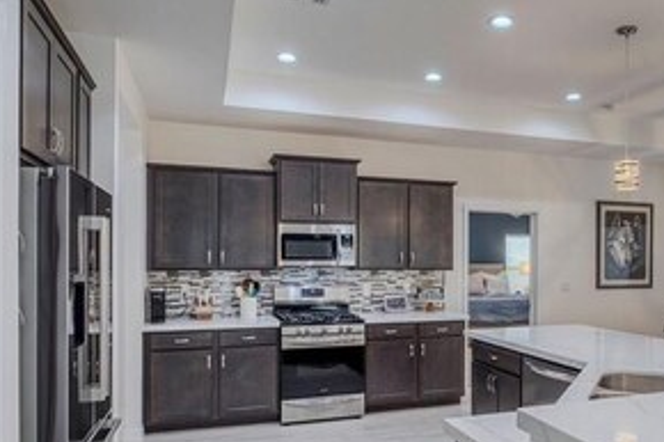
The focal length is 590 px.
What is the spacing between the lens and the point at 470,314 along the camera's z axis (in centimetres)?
642

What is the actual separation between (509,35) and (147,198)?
3294mm

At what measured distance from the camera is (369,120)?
5.41 m

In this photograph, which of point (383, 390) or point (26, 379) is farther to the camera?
point (383, 390)

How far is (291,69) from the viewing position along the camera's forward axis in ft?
16.6

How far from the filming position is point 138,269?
4.95m

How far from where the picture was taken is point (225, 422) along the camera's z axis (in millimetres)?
5143

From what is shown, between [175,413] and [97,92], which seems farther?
[175,413]

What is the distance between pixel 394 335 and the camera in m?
5.53

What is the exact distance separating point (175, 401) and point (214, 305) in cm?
104

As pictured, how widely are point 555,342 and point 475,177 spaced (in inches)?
127

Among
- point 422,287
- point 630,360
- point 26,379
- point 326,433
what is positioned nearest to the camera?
point 26,379

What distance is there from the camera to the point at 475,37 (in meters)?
4.11

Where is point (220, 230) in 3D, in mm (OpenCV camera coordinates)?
(-949, 110, 5571)

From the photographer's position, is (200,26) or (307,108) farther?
(307,108)

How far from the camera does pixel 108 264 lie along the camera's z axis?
287 cm

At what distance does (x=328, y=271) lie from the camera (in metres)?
6.05

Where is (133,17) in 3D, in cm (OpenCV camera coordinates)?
(-99, -105, 337)

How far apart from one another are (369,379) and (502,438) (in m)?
3.85

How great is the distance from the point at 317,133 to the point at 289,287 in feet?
5.09

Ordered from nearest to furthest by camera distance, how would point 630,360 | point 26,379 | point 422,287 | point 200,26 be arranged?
1. point 26,379
2. point 630,360
3. point 200,26
4. point 422,287

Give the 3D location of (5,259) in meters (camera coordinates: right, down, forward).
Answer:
(-0.86, 0.12, 1.76)

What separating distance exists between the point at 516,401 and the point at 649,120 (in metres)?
4.08
